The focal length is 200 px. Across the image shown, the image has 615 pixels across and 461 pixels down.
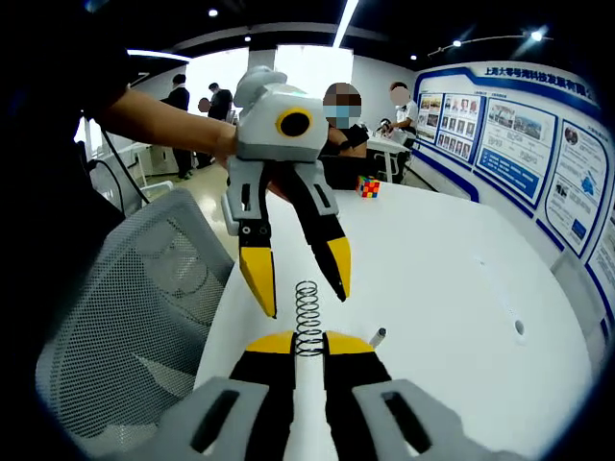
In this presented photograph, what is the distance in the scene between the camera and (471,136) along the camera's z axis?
192.8cm

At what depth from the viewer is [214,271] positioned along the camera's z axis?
0.321 meters

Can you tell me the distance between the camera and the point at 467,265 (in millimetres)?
386

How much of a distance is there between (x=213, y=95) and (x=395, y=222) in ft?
13.628

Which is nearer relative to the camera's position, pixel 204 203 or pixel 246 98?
pixel 246 98

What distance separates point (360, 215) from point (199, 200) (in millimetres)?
2300

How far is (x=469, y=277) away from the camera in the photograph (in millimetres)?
354

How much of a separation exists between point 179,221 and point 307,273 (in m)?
0.227

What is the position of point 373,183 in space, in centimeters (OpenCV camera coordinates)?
(19.5, -16.8, 59.8)

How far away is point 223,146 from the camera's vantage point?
197 millimetres

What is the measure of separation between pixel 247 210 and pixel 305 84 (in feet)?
15.515

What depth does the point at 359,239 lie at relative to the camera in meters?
0.434

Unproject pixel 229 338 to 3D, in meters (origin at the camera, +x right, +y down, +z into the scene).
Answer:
(-0.108, 0.133, 0.230)

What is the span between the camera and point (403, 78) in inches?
125.71

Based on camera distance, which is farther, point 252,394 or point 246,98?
point 246,98

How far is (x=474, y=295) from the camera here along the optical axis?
309 millimetres

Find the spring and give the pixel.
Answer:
(307,306)

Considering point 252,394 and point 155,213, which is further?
point 155,213
